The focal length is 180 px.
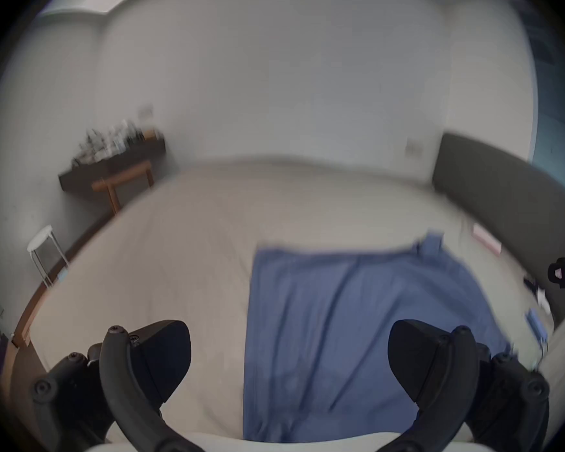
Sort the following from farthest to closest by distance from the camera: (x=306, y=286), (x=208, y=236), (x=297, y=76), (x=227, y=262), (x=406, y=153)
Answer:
(x=406, y=153) > (x=297, y=76) > (x=208, y=236) > (x=227, y=262) > (x=306, y=286)

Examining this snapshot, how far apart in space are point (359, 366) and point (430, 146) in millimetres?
1669

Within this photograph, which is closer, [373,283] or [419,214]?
[373,283]

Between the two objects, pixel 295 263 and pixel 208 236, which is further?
pixel 208 236

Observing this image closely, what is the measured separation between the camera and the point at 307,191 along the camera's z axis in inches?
33.91

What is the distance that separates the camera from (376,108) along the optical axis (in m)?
1.034

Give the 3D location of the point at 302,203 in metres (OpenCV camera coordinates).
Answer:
(0.082, -0.092, 0.749)

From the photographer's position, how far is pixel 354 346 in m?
0.271

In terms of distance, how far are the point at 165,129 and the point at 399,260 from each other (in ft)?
5.655

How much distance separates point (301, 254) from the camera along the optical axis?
488 mm

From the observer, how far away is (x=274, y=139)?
1224 millimetres

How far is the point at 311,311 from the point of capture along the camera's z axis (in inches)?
13.39

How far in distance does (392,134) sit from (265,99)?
95.8 cm

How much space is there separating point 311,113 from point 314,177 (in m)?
0.484

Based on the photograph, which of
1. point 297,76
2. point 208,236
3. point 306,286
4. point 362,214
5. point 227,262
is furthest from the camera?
point 297,76

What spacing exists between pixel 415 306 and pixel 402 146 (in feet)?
4.307

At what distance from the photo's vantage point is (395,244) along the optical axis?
21.23 inches

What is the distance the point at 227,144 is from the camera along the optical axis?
1.257 metres

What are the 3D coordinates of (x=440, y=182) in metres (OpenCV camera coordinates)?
(1.278, -0.374, 1.105)

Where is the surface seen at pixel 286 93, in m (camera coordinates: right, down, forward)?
(0.019, -0.900, 1.042)

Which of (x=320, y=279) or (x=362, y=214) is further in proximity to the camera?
(x=362, y=214)

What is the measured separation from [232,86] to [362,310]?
143.3 cm

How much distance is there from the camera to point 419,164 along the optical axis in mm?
1203
